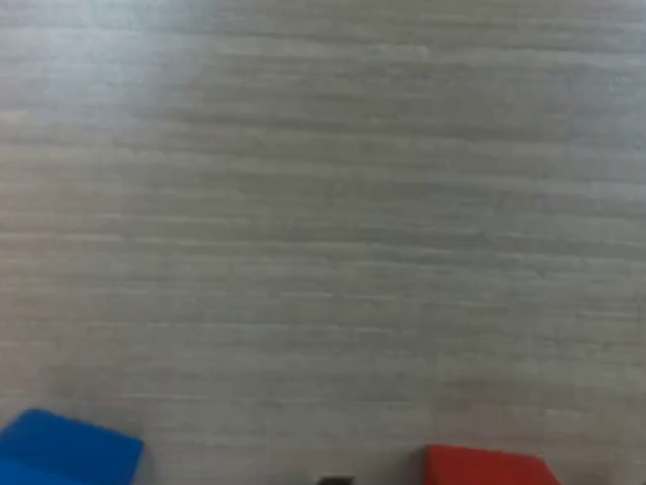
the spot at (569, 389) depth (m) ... 0.164
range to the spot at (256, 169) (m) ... 0.161
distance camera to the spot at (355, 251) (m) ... 0.162
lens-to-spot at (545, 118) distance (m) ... 0.159
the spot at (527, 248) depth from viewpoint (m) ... 0.161
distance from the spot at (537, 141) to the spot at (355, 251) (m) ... 0.045
